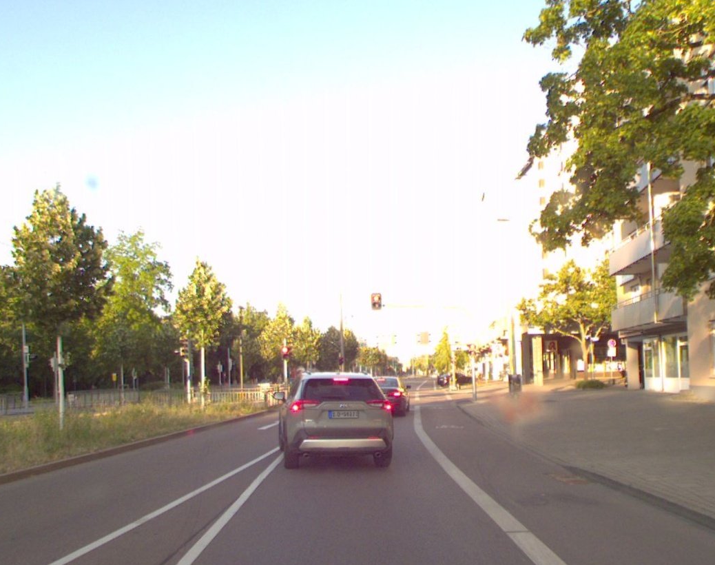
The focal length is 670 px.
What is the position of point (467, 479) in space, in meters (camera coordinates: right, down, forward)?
(1.67, 2.97, 9.87)

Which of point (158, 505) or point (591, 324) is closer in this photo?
point (158, 505)

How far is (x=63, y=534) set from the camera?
6432 mm

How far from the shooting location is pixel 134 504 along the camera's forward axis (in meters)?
8.00

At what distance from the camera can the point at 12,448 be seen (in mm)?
13487

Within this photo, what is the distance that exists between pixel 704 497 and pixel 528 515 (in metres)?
2.02

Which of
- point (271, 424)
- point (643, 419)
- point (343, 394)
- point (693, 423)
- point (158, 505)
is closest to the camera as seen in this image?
point (158, 505)

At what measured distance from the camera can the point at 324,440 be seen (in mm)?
10300

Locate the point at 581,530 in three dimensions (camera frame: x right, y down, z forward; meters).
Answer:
(2.24, 2.46, 6.44)

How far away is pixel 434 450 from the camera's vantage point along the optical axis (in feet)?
45.3

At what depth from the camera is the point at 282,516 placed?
7.25 metres

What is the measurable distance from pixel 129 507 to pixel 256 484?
81.2 inches

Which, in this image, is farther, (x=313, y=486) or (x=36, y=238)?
(x=36, y=238)

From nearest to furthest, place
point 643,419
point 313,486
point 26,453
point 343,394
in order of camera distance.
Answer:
point 313,486
point 343,394
point 26,453
point 643,419

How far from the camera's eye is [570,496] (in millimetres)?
8264

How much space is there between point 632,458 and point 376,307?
2598cm

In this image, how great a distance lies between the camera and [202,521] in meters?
6.98

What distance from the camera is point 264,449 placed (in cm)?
1418

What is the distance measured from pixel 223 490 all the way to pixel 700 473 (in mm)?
6575

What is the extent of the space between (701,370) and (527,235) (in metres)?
8.84

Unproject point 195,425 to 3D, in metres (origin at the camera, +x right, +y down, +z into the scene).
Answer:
(-4.79, 4.18, 19.27)

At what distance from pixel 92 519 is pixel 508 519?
460 cm
